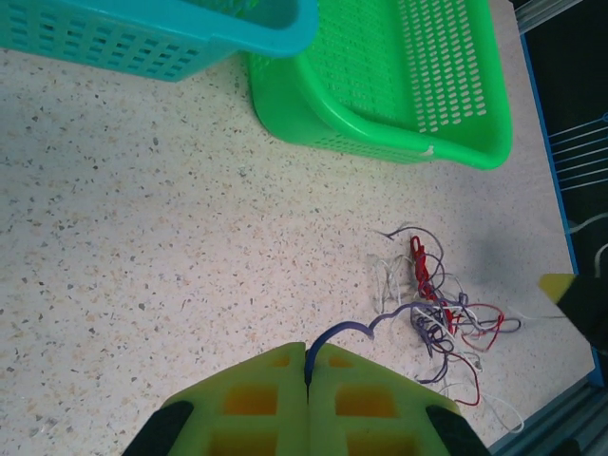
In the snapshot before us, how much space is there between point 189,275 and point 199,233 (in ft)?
0.094

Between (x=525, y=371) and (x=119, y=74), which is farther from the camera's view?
(x=525, y=371)

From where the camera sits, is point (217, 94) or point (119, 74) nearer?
point (119, 74)

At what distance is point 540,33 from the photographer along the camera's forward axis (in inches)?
29.38

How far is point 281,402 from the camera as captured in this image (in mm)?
66

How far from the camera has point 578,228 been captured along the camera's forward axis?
2.252 feet

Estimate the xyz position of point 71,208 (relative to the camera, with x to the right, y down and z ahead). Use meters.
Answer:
(-0.128, -0.010, 0.203)

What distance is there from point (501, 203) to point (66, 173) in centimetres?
52.2

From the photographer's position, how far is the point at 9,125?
193 mm

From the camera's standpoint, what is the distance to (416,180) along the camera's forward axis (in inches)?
16.04

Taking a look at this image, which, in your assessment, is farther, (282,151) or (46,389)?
(282,151)

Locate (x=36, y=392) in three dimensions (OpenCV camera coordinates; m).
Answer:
(-0.130, 0.081, 0.178)

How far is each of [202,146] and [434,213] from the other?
273 millimetres

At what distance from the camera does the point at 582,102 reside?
686 mm

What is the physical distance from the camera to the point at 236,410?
0.236 feet

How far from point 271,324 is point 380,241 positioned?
14.1 cm

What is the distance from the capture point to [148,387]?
0.684 ft

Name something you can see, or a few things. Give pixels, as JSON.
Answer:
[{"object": "dark cable", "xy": [349, 325]}, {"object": "folded red cable", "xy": [418, 261]}]
